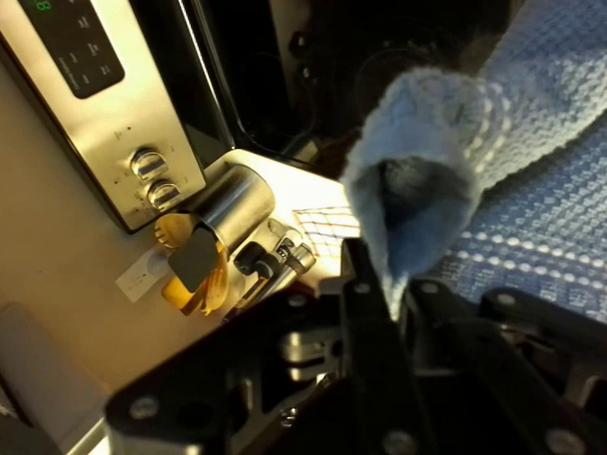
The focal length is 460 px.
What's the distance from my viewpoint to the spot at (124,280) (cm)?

Around 88.5 centimetres.

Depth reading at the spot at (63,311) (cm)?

Roughly 80.4 centimetres.

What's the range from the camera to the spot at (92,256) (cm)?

It's 81.2 centimetres away.

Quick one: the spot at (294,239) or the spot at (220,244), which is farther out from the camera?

That would be the spot at (294,239).

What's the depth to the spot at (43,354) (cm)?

That's 68.4 centimetres.

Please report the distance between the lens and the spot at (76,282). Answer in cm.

Maybe 80.5 centimetres.

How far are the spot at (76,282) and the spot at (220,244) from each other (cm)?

Around 26.9 centimetres.

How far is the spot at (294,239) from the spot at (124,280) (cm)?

Around 37.8 centimetres.

